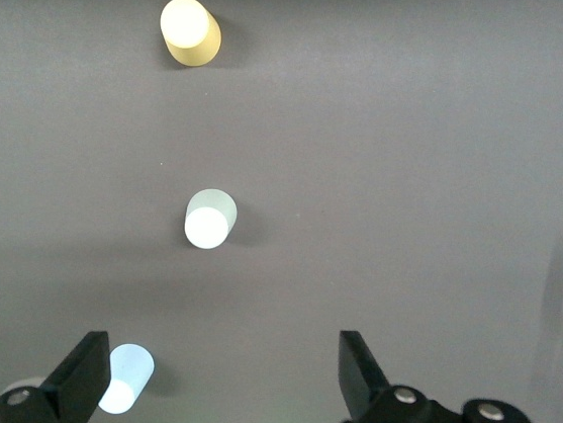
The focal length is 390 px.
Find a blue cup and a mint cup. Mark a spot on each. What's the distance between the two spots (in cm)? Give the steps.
Blue cup: at (127, 377), depth ~ 57.2 cm
Mint cup: at (209, 220), depth ~ 49.3 cm
Difference across the image ~ 26.7 cm
Depth difference = 57.2 - 49.3 = 7.9 cm
Distance = sqrt(difference across the image**2 + depth difference**2) = sqrt(26.7**2 + 7.9**2) = 27.8 cm
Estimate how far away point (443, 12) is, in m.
0.53
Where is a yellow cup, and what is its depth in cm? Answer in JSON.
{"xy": [191, 31], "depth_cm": 45.7}
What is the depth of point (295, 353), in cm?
63.6
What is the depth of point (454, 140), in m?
0.56
